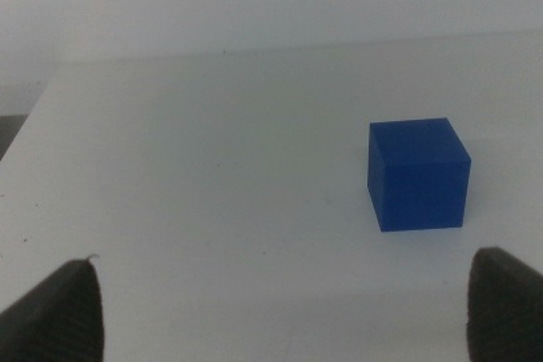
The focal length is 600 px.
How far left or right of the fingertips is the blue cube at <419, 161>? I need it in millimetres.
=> Right: 86 millimetres.
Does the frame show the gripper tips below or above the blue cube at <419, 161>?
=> Below.
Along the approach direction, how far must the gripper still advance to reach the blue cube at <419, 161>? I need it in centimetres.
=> 22.1 centimetres.
